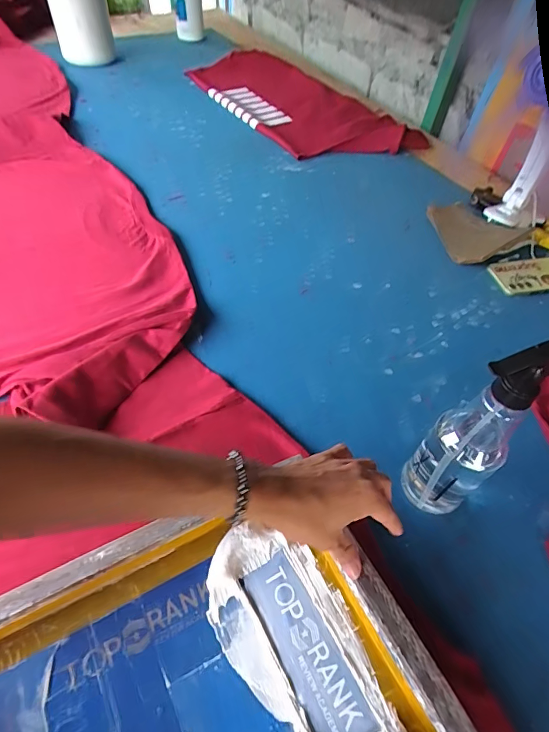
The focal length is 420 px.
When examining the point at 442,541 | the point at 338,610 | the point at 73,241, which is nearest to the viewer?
the point at 338,610

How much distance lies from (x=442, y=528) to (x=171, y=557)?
0.281 metres

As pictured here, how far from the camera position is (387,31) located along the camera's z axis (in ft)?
4.154

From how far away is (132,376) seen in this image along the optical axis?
0.528m

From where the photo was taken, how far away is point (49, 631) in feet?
1.185

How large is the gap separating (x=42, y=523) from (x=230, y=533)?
199 millimetres

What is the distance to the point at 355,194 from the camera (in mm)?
848

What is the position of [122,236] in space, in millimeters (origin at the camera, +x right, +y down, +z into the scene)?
(-266, -227, 729)

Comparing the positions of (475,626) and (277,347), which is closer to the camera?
(475,626)

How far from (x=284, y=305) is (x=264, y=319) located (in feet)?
0.140

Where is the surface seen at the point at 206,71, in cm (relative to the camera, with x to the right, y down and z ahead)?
(-19.8, -85.9, 121.6)

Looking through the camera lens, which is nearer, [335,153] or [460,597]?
[460,597]

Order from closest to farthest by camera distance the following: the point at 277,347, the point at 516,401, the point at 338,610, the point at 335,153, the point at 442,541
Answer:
1. the point at 516,401
2. the point at 338,610
3. the point at 442,541
4. the point at 277,347
5. the point at 335,153

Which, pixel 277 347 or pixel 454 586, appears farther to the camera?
pixel 277 347

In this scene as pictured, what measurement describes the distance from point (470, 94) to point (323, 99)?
0.390m

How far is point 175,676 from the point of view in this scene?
34.7cm

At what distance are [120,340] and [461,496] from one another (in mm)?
438

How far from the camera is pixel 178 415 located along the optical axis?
50.7cm

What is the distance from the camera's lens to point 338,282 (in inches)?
27.16

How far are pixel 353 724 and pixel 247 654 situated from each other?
0.099 meters

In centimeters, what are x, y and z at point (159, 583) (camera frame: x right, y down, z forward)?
(-10.8, 20.4, 39.1)

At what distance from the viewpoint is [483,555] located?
432 millimetres

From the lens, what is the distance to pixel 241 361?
0.584 metres
